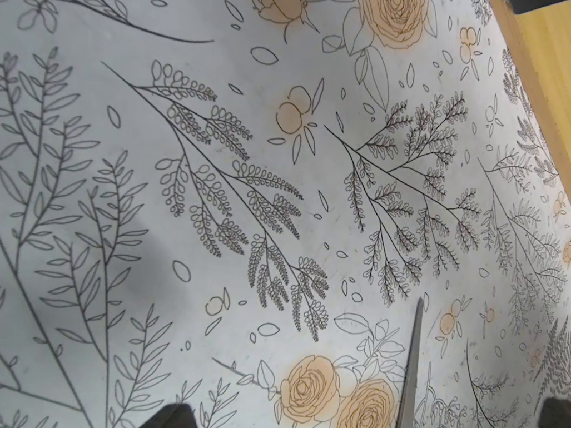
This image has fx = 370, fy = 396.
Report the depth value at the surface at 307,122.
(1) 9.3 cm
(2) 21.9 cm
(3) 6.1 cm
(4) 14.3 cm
4
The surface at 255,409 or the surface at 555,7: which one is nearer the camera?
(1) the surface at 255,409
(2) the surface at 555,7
1
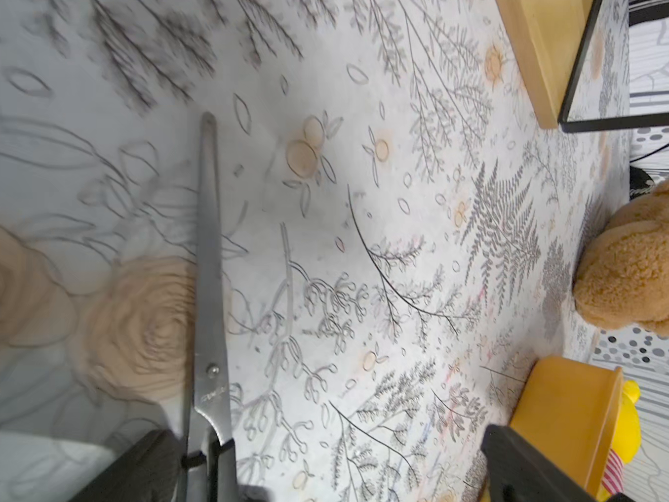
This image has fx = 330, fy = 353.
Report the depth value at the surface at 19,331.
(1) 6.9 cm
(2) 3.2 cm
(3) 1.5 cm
1
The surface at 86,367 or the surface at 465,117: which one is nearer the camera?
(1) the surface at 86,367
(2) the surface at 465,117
1
